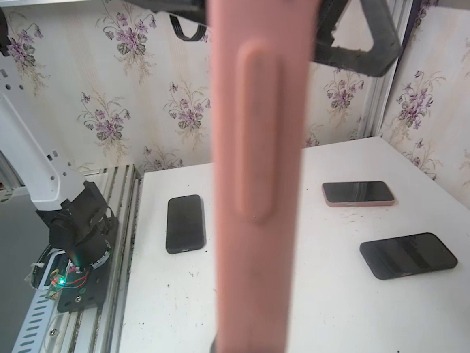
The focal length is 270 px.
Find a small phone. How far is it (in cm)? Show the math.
Position in the image: (418, 253)
Edges: (366, 262), (448, 249)
Size in the image = √((448 − 366)² + (262 − 249)²) = 83 px
Actual size ≈ 15.4 cm
Depth = focal length × actual size / size in the image = 270 × 15.4 / 83 = 50.1 cm
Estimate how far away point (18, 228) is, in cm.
59.1
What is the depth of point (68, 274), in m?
0.481
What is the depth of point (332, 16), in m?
0.170
